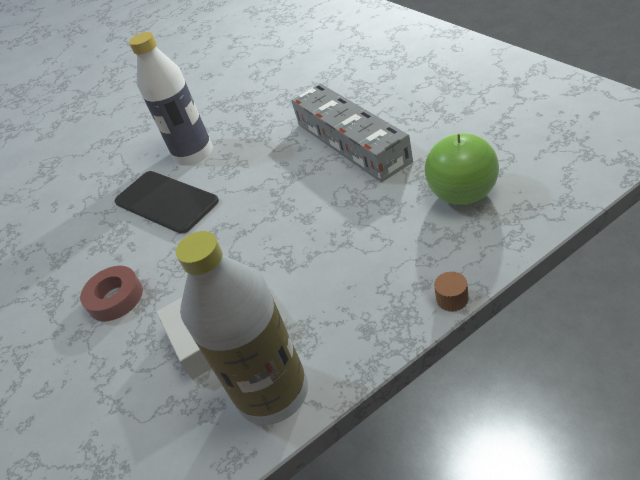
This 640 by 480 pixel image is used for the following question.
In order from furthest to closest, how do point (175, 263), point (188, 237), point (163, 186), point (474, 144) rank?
point (163, 186), point (175, 263), point (474, 144), point (188, 237)

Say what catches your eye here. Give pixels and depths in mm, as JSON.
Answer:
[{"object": "bottle", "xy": [240, 332], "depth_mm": 446}, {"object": "cap", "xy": [451, 291], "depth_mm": 562}]

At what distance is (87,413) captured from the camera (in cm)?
58.6

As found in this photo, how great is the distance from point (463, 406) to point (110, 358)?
3.568ft

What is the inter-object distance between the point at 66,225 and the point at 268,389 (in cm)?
44.5

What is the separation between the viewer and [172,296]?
671mm

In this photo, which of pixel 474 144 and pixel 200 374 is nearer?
pixel 200 374

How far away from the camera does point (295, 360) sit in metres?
0.519

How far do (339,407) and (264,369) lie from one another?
0.288 feet

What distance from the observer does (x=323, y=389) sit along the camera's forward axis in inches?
21.51

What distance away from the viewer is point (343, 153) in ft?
2.529

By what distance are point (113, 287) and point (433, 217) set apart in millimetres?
367

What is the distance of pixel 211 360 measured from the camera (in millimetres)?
475

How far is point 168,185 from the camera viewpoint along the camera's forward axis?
2.638 ft

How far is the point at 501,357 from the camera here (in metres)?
1.582

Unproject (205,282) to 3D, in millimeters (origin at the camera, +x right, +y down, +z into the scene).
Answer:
(-80, 30, 433)

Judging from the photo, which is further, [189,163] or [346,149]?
[189,163]

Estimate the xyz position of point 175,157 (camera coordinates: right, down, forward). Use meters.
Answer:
(-0.197, -0.112, 0.838)
